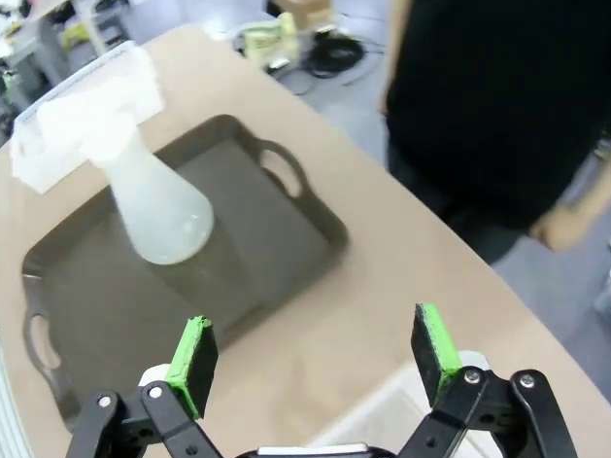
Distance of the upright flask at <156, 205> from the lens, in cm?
32.5 cm
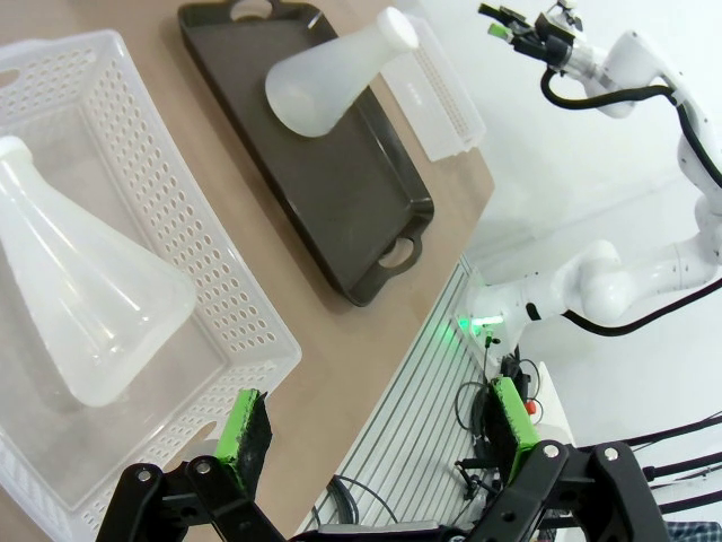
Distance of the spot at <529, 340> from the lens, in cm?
173.8 cm
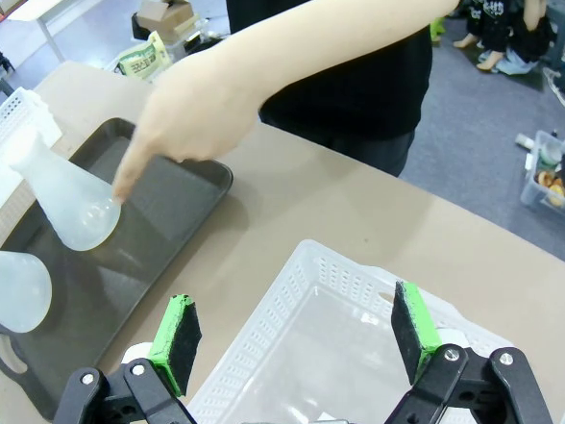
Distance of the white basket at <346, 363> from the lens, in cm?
31.6 cm
